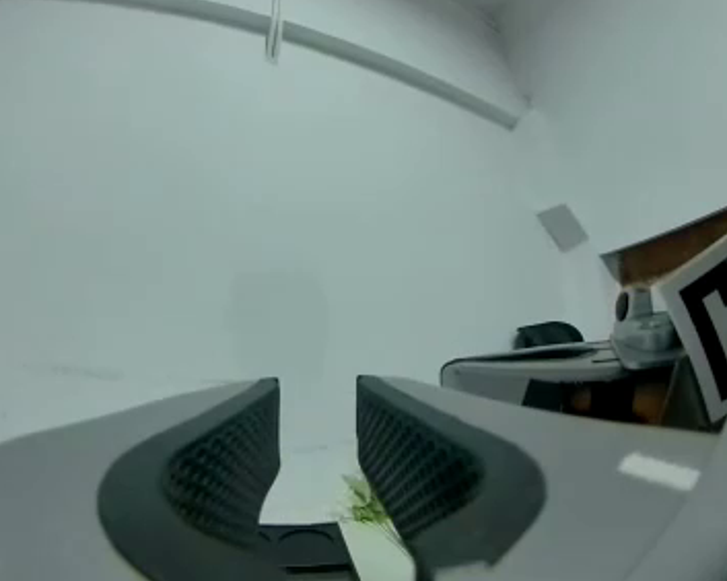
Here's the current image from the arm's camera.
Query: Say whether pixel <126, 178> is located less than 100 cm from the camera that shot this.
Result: yes
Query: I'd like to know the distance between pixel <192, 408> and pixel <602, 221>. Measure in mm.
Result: Close to 1623 mm.
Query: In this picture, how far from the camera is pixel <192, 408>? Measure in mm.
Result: Roughly 79 mm from the viewpoint.
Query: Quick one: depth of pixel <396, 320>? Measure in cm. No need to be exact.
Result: The depth is 84 cm.
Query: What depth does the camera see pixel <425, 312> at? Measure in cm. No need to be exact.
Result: Close to 89 cm.
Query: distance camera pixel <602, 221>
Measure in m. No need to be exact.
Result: Looks like 1.21 m.
